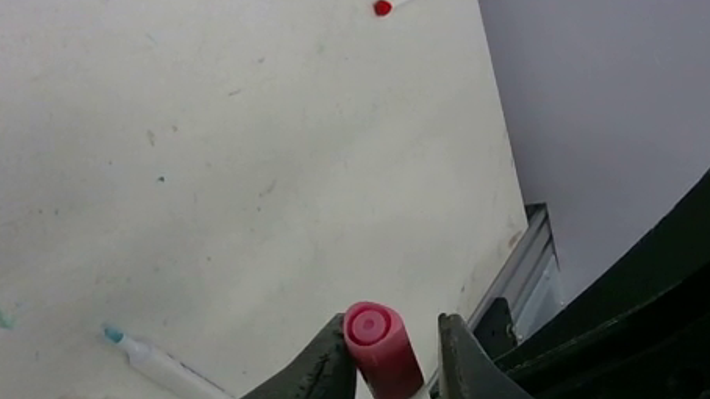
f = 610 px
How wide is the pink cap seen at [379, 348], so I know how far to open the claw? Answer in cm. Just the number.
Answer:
1.2
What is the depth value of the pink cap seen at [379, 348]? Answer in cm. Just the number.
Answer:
12.3
